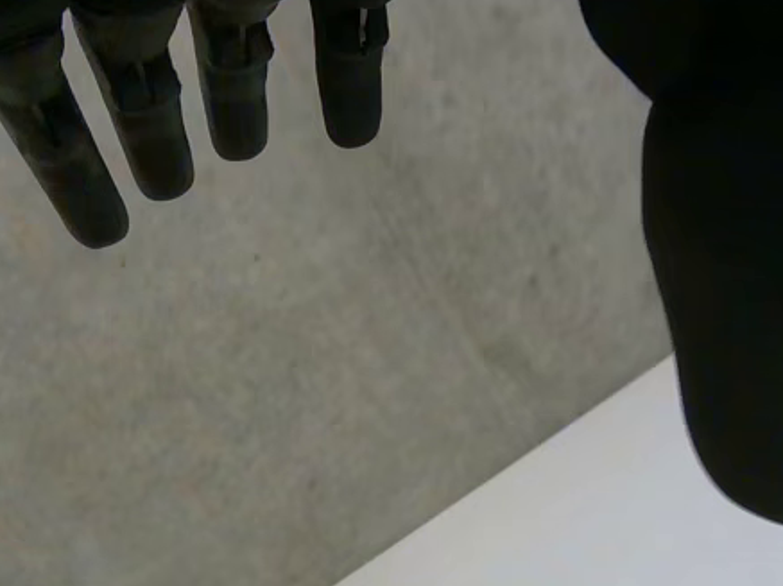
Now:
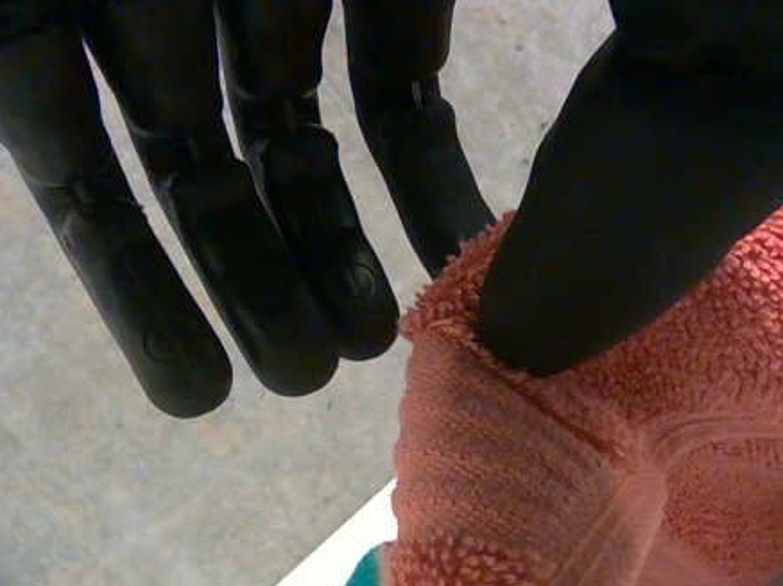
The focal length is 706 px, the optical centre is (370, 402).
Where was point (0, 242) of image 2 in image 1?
[20, 282]
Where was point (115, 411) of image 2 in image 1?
[101, 461]
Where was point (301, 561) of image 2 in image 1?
out of view
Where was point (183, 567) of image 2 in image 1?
out of view
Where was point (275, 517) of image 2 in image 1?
out of view
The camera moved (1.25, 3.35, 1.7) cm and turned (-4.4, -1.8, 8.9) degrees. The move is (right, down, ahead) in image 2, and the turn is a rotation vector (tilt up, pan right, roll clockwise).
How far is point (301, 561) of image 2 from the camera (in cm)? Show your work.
In image 1: out of view, so can't triangulate
Depth: about 71.0 cm
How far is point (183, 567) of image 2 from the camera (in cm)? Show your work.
In image 1: out of view, so can't triangulate
Depth: about 68.8 cm
